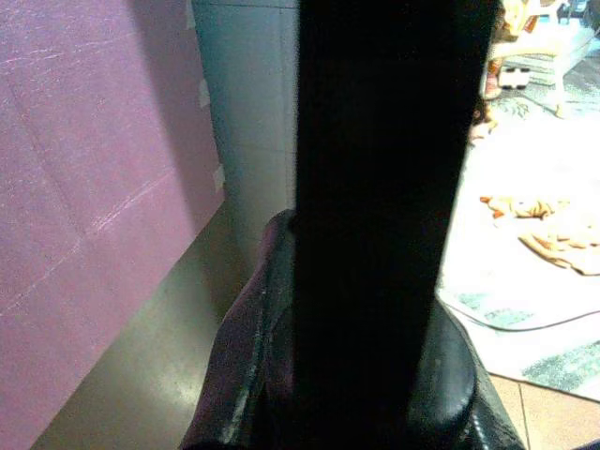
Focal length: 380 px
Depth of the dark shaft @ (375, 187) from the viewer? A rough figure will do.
roughly 5 centimetres
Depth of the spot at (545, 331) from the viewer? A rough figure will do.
roughly 97 centimetres
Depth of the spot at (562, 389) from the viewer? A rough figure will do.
roughly 86 centimetres
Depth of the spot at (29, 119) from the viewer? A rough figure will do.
roughly 28 centimetres
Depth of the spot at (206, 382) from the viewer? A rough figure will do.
roughly 6 centimetres
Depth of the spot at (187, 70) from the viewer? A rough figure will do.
roughly 47 centimetres
